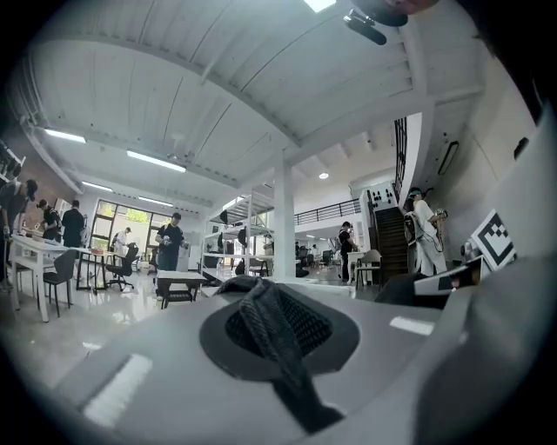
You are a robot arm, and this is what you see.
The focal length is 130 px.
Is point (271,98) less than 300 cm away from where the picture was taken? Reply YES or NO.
YES
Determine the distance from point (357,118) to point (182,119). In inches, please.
100.7 in
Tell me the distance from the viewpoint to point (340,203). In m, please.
7.631 m
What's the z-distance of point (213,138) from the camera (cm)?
195.2 cm
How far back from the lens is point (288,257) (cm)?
182.6 cm
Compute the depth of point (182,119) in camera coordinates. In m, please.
1.465 m
